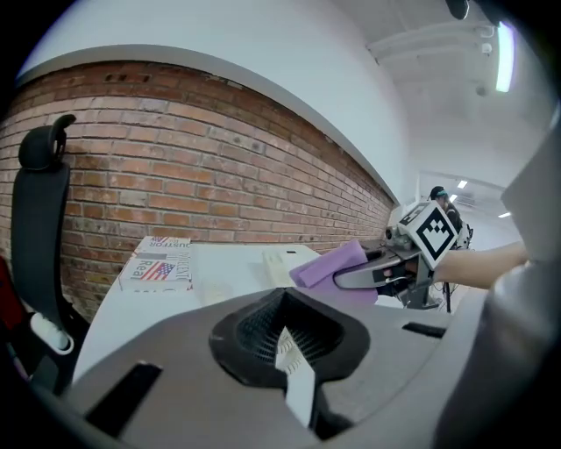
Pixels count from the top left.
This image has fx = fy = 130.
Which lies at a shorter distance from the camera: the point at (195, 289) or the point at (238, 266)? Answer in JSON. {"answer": "point at (195, 289)"}
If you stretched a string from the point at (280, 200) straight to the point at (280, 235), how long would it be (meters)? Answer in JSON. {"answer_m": 0.195}
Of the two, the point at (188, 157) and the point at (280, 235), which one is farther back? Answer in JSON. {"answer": "point at (280, 235)"}
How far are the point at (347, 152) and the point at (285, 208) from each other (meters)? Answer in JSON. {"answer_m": 0.615}
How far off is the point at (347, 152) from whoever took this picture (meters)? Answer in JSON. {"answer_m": 0.806}
